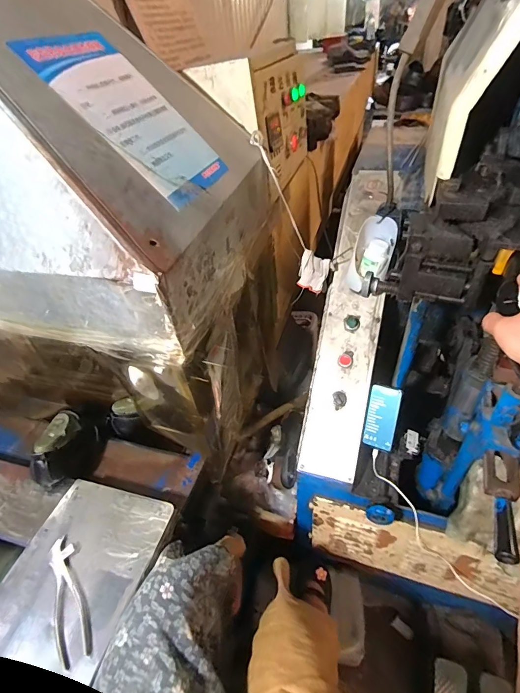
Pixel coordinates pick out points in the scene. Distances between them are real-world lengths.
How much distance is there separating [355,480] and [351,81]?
7.674 feet

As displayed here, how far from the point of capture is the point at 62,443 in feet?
2.568

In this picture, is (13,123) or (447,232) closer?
(13,123)

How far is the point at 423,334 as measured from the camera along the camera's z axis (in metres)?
1.034

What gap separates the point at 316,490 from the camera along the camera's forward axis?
898 millimetres

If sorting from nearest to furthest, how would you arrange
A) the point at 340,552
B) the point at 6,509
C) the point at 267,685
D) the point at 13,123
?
1. the point at 13,123
2. the point at 267,685
3. the point at 6,509
4. the point at 340,552

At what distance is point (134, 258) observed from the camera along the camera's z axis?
1.642 feet

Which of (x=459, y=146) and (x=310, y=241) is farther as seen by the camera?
(x=310, y=241)

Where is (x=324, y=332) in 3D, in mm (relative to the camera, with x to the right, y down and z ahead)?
(154, -32, 908)

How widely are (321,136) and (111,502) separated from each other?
1259 mm

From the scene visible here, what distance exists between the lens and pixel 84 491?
73.2cm

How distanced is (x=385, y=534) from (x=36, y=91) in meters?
1.084

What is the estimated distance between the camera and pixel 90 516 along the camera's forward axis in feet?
2.285

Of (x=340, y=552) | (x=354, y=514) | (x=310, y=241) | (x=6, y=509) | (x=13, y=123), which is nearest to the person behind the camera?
(x=13, y=123)

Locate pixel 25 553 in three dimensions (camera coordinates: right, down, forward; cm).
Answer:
(-40.3, 35.5, 65.4)

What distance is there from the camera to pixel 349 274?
860 millimetres

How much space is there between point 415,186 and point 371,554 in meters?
0.935

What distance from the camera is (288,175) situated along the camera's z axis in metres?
1.040

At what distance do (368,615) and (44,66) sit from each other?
5.153 feet

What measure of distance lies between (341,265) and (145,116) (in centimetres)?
51.3

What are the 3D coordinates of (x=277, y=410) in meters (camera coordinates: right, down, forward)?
(0.059, 0.210, 1.256)

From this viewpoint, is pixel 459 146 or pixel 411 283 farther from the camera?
pixel 411 283

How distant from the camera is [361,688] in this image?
1160 mm
